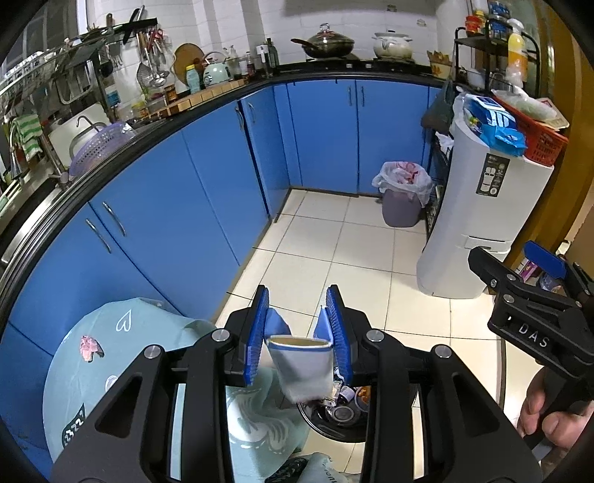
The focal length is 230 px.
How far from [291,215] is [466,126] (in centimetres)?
108.3

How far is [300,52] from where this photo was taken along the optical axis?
50.00 inches

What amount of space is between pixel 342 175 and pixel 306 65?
780mm

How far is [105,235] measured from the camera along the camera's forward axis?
43.2 centimetres

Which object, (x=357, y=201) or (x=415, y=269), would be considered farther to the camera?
(x=357, y=201)

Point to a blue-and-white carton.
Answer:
(301, 366)

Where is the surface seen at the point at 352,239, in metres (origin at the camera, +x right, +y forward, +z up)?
(0.299, 1.201, 0.002)

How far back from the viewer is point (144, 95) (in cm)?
79.1

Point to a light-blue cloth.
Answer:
(111,363)

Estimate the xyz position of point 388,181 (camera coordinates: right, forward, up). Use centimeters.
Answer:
(45.0, 103.0, 28.1)

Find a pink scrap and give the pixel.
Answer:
(90, 344)

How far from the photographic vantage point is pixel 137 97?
0.774 metres

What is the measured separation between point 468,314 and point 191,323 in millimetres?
1059

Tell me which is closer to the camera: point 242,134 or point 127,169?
point 127,169

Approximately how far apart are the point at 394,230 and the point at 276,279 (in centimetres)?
69.7

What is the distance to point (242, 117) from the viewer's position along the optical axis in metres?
0.897

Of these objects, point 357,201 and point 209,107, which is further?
point 357,201

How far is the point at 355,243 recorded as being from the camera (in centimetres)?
117.9

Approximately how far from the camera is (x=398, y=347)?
0.064 m

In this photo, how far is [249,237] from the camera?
3.788 feet

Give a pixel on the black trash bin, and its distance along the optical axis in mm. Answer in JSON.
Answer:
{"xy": [334, 420], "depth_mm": 435}
